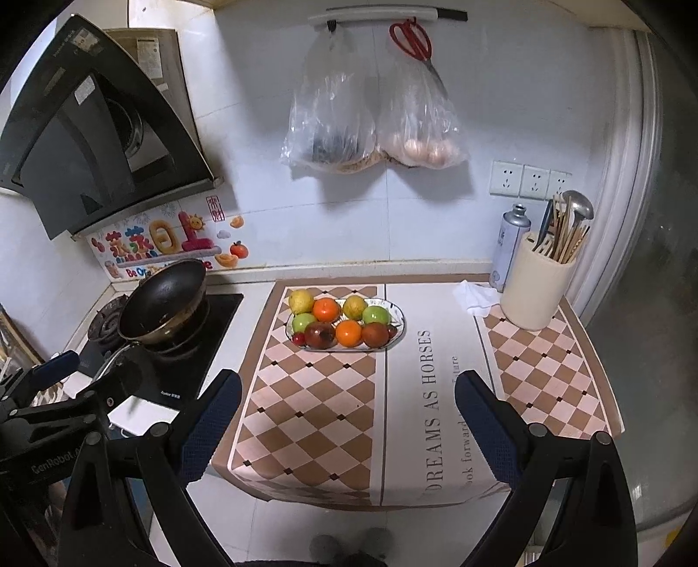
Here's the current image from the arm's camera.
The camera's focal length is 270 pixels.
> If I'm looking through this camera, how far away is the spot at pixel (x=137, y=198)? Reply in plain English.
Along the camera's viewing axis, the spot at pixel (x=137, y=198) is 0.547 metres out.
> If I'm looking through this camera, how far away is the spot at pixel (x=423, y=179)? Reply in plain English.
Along the camera's viewing axis, the spot at pixel (x=423, y=179) is 0.577 metres out.
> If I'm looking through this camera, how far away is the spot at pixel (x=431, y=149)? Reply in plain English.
Along the camera's viewing axis, the spot at pixel (x=431, y=149) is 0.435 metres out.
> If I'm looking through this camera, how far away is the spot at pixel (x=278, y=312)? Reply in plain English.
Along the camera's viewing axis, the spot at pixel (x=278, y=312) is 0.705 metres out.
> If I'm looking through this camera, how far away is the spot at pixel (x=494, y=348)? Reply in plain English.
Along the camera's viewing axis, the spot at pixel (x=494, y=348) is 0.539 metres out.
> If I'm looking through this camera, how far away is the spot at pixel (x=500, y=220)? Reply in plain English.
Along the camera's viewing axis, the spot at pixel (x=500, y=220) is 0.621 metres out.
